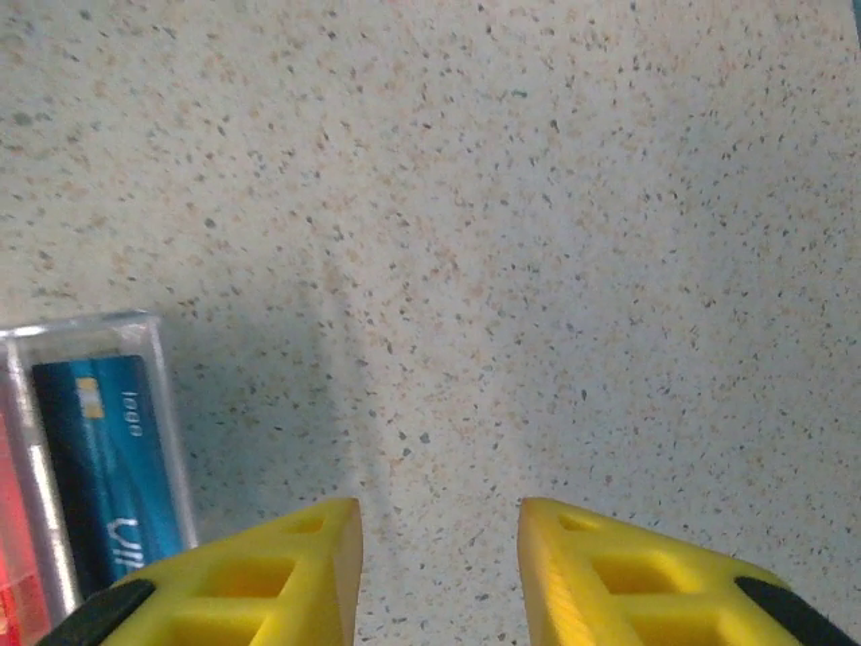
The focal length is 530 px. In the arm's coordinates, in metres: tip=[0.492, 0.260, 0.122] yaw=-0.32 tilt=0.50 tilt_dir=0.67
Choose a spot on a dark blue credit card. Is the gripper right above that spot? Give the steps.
Dark blue credit card: at (94, 400)
Going straight down, the gripper lands at: (356, 409)
Gap right in the image ≈ -0.074 m
Gap up in the image ≈ 0.016 m
Image right, in the arm's axes = (cos(yaw), sin(yaw)) = (cos(-0.32), sin(-0.32)) = (0.949, -0.315)
Image up, in the arm's axes = (-sin(yaw), cos(yaw)) = (0.315, 0.949)
Move = gap right * image right + gap up * image up = -0.074 * (0.949, -0.315) + 0.016 * (0.315, 0.949) = (-0.065, 0.038) m
Goal = tip + move = (0.492, 0.260) + (-0.065, 0.038) = (0.427, 0.298) m
Length of the move = sqrt((-0.065)^2 + 0.038^2) = 0.075 m
Lined up (within 0.02 m)? 0.075 >= 0.02, so no
